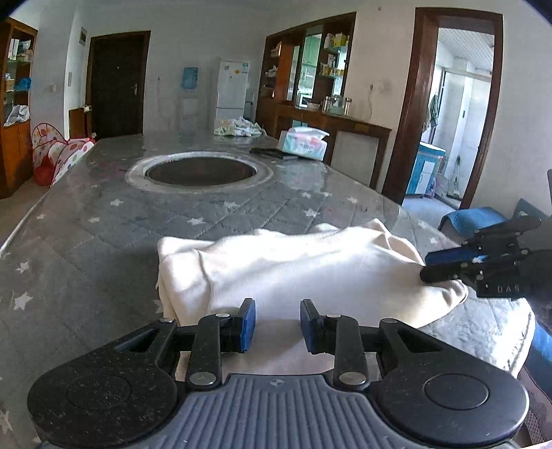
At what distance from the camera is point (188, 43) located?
305.9 cm

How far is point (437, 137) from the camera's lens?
3.062m

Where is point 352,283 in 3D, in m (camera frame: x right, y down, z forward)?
(0.063, 0.034, 0.208)

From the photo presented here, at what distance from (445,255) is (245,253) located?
7.76 inches

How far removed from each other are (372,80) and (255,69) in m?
2.646

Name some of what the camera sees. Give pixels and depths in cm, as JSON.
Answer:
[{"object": "tissue pack", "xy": [303, 143], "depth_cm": 65.7}, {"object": "table", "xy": [103, 221], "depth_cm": 28.2}, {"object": "round dark inset", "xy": [200, 170], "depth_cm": 50.8}, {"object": "cream-white garment", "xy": [293, 269], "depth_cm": 21.2}]

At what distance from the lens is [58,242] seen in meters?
0.228

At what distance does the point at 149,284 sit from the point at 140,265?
3.1 centimetres

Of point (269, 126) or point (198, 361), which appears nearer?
point (198, 361)

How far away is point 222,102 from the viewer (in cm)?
353.0

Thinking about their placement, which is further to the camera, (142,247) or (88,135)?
(88,135)

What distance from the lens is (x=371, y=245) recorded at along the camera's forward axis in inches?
10.57

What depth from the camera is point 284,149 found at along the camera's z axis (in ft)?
2.166

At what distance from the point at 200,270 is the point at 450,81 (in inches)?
166.70

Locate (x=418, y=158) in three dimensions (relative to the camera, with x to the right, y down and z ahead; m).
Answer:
(1.553, -0.934, 2.419)

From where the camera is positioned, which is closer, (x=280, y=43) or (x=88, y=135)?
(x=88, y=135)

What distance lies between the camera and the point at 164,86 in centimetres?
336.3

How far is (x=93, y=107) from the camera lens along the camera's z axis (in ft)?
9.876
